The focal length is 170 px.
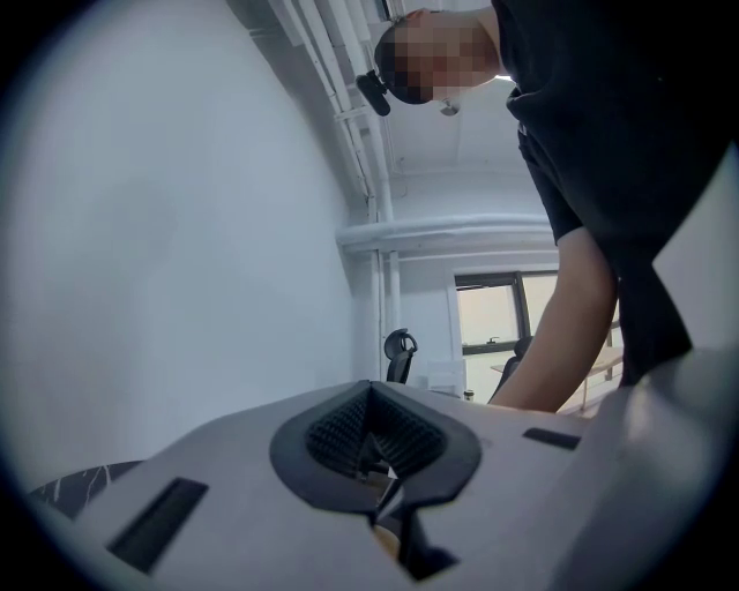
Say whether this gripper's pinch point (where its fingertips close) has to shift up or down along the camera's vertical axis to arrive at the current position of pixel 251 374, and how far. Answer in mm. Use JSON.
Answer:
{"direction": "down", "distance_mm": 282}

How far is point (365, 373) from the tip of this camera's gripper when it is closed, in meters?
1.821

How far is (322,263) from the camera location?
138.0 centimetres

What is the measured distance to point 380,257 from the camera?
76.08 inches

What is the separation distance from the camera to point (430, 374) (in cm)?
162.3

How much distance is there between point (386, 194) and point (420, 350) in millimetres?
1717

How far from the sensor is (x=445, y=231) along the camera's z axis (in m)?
1.519

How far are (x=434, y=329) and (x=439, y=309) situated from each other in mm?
224

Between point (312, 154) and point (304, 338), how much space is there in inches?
58.01

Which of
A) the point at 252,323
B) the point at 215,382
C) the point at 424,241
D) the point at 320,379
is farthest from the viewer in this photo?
the point at 424,241

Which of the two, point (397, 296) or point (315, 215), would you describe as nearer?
point (315, 215)

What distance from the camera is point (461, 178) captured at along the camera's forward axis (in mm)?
1932

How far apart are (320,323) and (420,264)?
1354mm

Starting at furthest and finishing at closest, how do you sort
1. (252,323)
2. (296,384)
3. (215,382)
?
(296,384), (252,323), (215,382)

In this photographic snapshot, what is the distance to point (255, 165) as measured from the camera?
0.652 m

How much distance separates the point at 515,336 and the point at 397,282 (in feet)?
5.516

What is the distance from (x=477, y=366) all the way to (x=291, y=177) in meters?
2.542

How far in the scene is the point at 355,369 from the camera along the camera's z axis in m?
1.794

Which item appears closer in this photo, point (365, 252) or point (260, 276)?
point (260, 276)

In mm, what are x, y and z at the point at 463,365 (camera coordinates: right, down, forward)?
(960, 700, 1579)

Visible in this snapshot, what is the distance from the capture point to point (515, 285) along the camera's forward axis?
1.900m

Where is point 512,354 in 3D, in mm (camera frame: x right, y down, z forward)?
(1766, 722, 1739)

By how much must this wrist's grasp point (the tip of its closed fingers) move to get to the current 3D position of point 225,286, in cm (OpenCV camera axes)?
(-55.8, -9.2, 44.7)

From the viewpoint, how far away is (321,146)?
4.335 feet

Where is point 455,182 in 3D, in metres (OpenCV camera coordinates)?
(1.142, -1.510, 1.926)

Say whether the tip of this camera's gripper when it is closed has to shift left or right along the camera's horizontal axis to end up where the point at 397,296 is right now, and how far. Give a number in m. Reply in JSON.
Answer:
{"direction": "right", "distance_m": 0.292}
